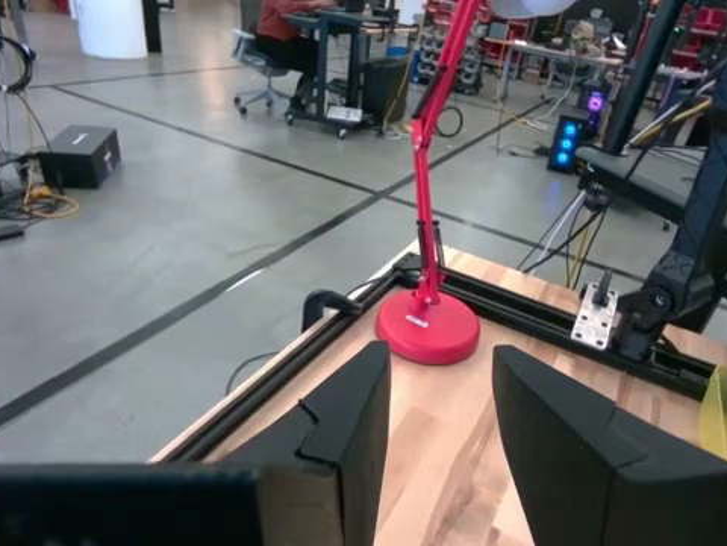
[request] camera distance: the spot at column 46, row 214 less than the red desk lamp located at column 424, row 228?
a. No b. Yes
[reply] a.
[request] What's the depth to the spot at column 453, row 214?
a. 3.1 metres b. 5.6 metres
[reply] a.
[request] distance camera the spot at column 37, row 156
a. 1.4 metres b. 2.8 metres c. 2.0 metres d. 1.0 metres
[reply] b.
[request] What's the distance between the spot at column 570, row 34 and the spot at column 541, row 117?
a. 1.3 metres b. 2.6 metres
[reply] a.
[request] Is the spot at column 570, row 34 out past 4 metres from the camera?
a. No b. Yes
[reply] b.
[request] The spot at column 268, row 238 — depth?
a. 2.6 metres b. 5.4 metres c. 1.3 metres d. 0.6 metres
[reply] a.
